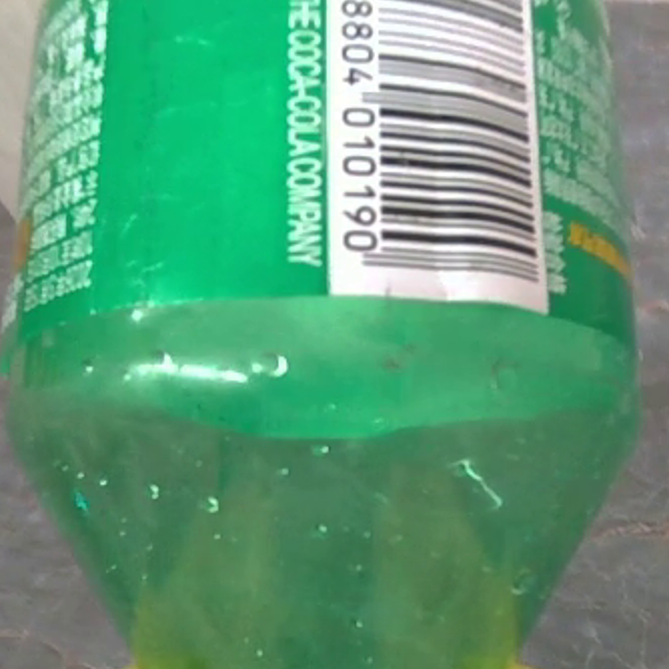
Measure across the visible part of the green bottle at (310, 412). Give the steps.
True span: about 5.2 cm
Edge pixels: (9, 412), (635, 412)
Apparent span = 635 - 9 = 626 px
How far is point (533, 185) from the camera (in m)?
0.06
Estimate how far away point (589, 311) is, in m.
0.06
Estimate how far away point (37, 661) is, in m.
0.28
